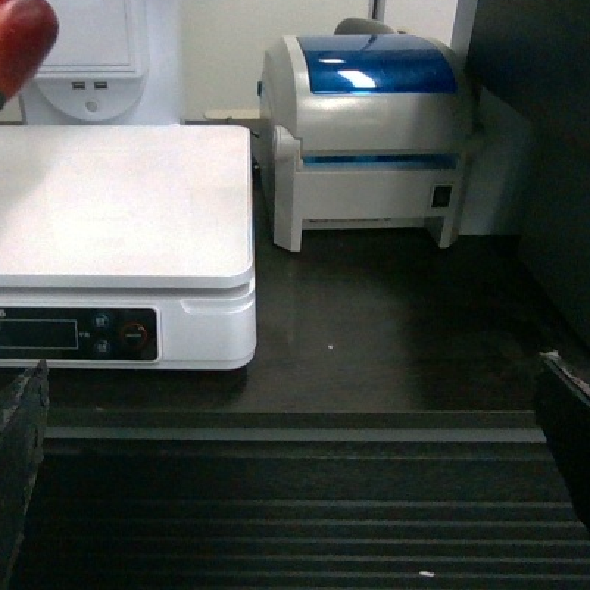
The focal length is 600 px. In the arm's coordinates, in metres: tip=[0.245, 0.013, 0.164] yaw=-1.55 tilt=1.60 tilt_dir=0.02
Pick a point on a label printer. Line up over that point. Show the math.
Label printer: pixel (372, 134)
Where the gripper would land: below the image
Gap right in the image ≈ 0.109 m
Gap up in the image ≈ 0.415 m
Image right, in the arm's axes = (cos(yaw), sin(yaw)) = (cos(-1.55), sin(-1.55)) = (0.021, -1.000)
Image up, in the arm's axes = (-sin(yaw), cos(yaw)) = (1.000, 0.021)
Move = gap right * image right + gap up * image up = 0.109 * (0.021, -1.000) + 0.415 * (1.000, 0.021) = (0.417, -0.100) m
New position = tip + move = (0.245, 0.013) + (0.417, -0.100) = (0.662, -0.087) m
Distance to move = sqrt(0.417^2 + (-0.100)^2) = 0.429 m
Lined up before the move (within 0.02 m)? 0.429 >= 0.02, so no
